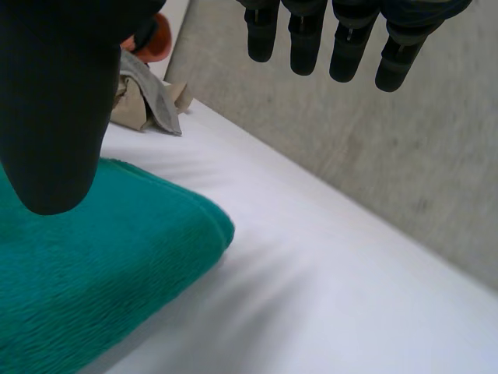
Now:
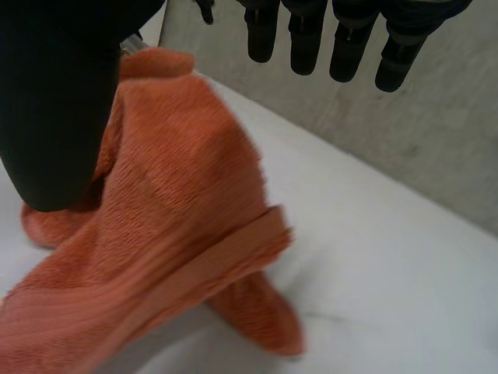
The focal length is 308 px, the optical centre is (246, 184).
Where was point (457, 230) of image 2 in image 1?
[474, 297]
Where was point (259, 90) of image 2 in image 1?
[265, 128]
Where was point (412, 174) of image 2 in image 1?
[423, 229]
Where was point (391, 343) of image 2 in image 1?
out of view
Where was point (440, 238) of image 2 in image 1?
[460, 309]
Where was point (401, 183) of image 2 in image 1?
[410, 238]
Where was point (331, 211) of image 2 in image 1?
[344, 273]
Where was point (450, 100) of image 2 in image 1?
[466, 155]
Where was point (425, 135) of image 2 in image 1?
[438, 189]
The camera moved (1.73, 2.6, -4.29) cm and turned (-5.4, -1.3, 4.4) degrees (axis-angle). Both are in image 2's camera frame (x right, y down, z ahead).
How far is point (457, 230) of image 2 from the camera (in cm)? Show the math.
In image 1: (474, 297)
Lens distortion: small
With the camera's turn undone = (474, 297) rotated by (5.4, 1.3, -4.4) degrees = (485, 249)
Disparity in x = 485 − 457 = 28 px
Pixels from centre = 485 − 246 = 239 px
Depth = (focal length × move right − pixels from centre × move ahead) ÷ disparity = (308 × 1.73 − 239 × (-4.29)) ÷ 28 = (532.84 − (-1025.31)) ÷ 28 = 1558.15 ÷ 28 = 55.6 cm
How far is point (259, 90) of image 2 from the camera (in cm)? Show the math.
In image 1: (265, 128)
Lens distortion: small
With the camera's turn undone = (265, 128) rotated by (5.4, 1.3, -4.4) degrees = (267, 96)
Disparity in x = 267 − 259 = 8 px, too small to triangulate
Depth by eye ≈ 80.6 cm
